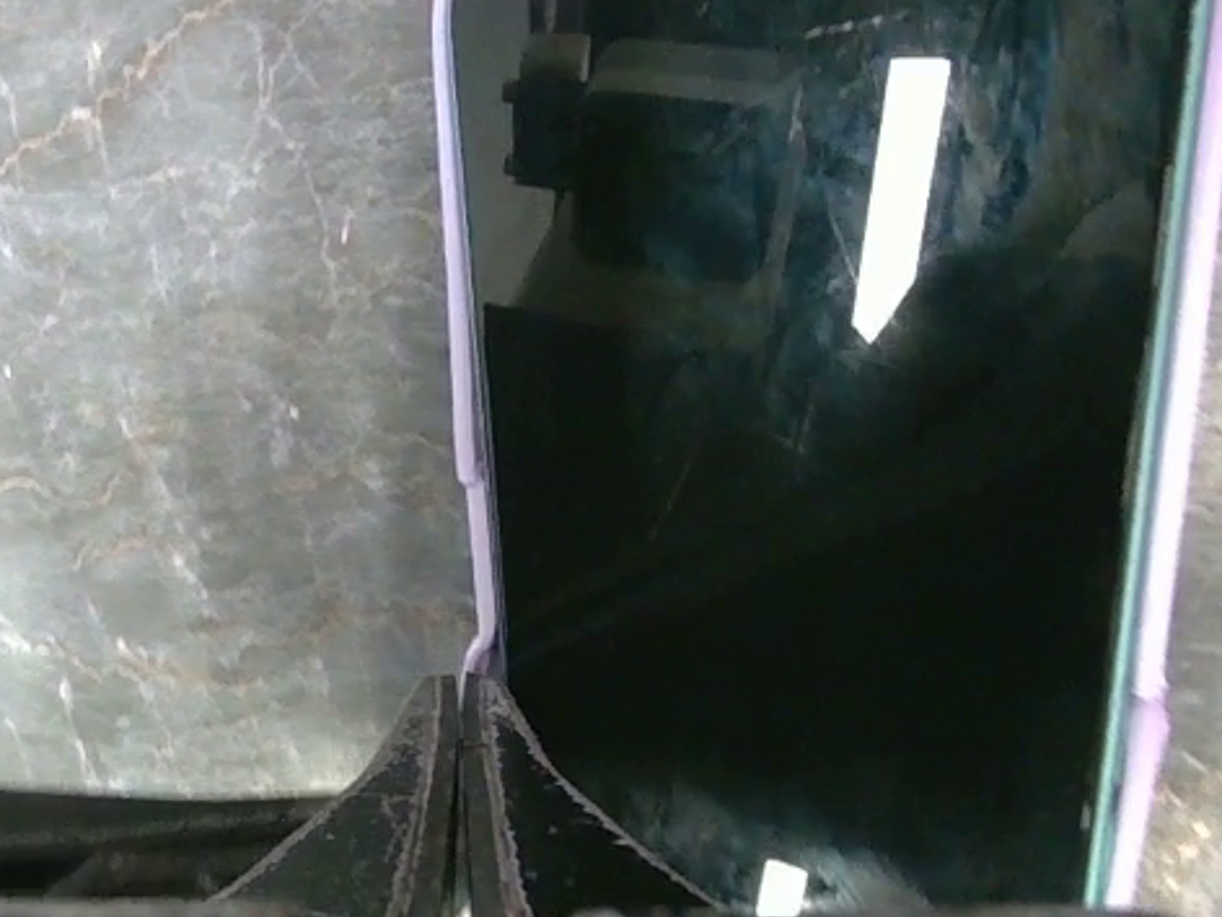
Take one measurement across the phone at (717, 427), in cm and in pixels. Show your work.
Real span ~ 8.5 cm
Opposite edges: (454, 427), (1192, 427)
Span in the image = 1192 - 454 = 738 px
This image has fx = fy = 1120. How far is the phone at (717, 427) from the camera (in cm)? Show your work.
Depth = focal length * real span / span in the image = 1120 * 8.5 / 738 = 12.9 cm
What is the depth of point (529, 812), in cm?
9.8
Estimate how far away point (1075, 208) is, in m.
0.11
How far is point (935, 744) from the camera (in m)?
0.13
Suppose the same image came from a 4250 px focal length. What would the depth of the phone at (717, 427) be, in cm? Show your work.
Depth = focal length * real span / span in the image = 4250 * 8.5 / 738 = 48.9 cm
